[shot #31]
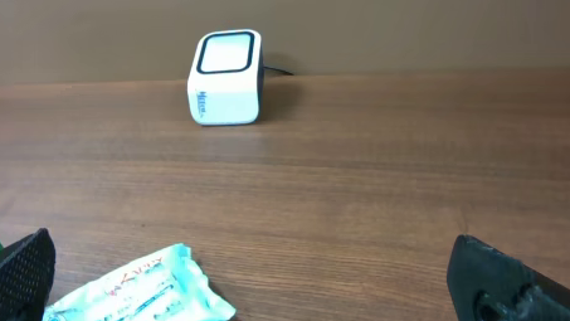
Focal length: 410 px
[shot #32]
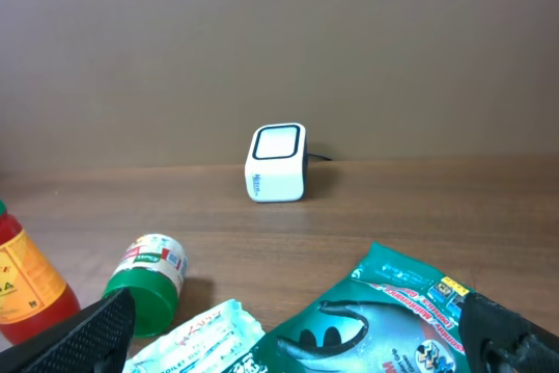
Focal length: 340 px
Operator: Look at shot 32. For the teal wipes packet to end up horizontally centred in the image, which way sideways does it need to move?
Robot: Left
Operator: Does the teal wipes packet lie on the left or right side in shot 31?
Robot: Left
